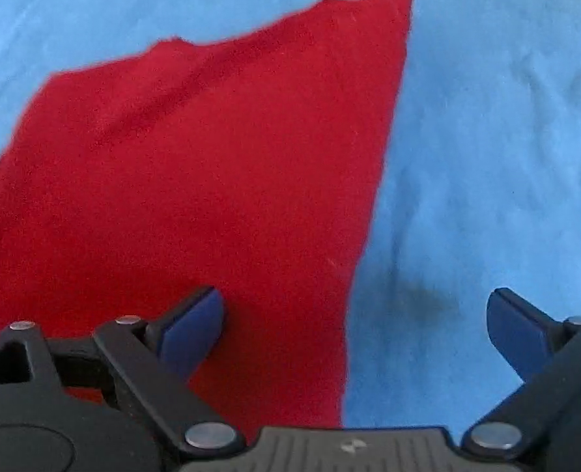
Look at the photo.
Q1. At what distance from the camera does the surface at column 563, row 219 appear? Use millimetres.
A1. Its depth is about 164 millimetres.

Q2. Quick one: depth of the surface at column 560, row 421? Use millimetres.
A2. 61 millimetres from the camera.

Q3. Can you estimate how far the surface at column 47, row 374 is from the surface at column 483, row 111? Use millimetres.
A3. Roughly 200 millimetres.

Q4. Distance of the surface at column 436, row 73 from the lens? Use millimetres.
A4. Somewhere near 224 millimetres.

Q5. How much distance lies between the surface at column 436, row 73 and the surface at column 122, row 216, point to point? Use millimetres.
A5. My estimate is 163 millimetres.

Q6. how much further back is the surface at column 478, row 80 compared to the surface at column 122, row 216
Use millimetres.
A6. Roughly 33 millimetres.

